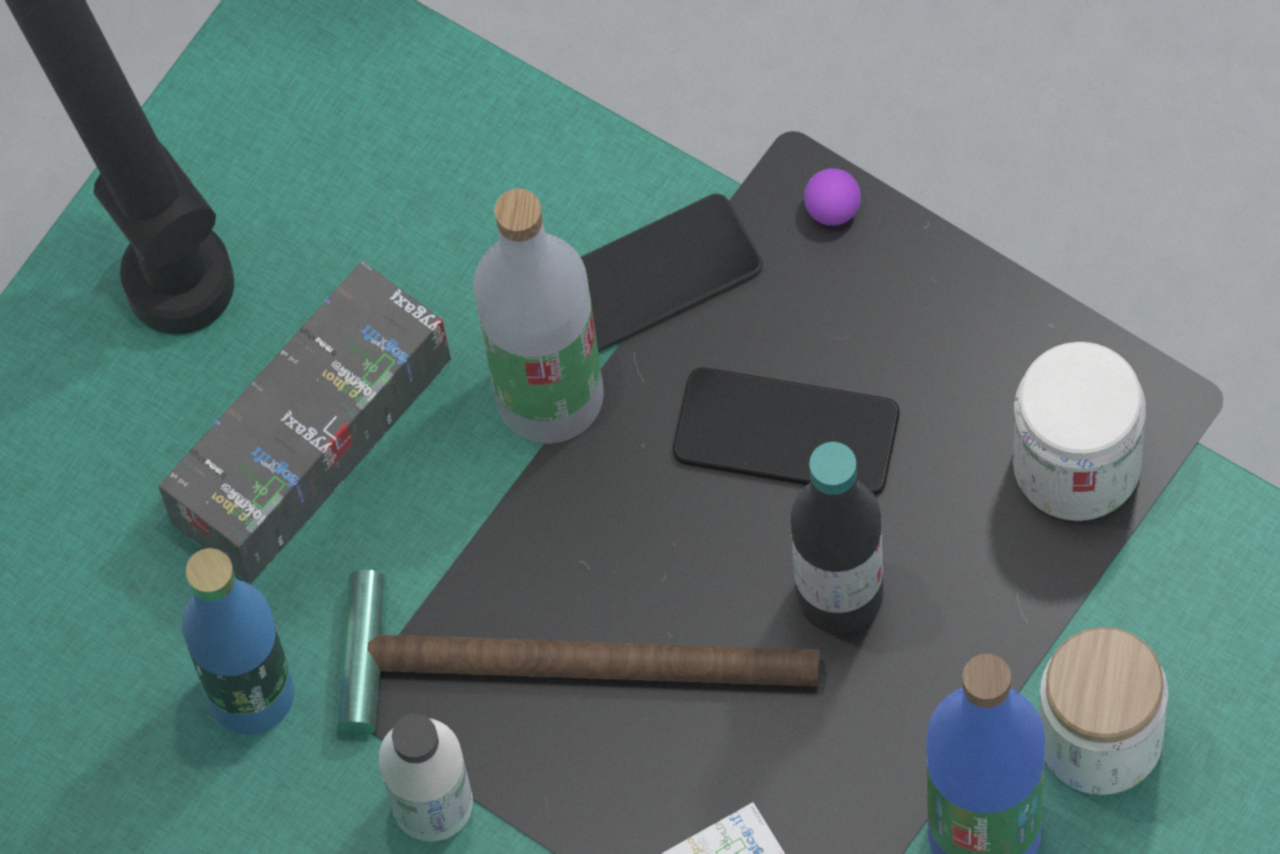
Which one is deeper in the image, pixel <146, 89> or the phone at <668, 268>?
Pixel <146, 89>

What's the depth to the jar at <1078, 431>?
368 cm

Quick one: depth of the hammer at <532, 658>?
374 cm

